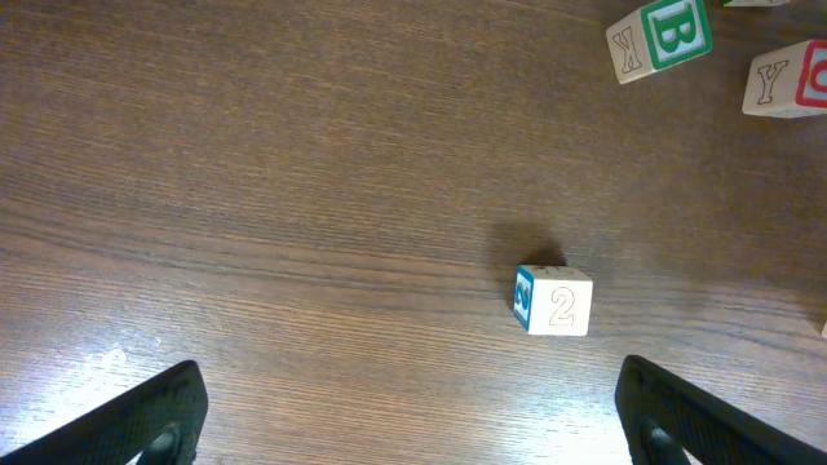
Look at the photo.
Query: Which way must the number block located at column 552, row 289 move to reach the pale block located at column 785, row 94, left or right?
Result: right
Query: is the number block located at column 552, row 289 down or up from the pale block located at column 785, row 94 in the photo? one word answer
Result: down
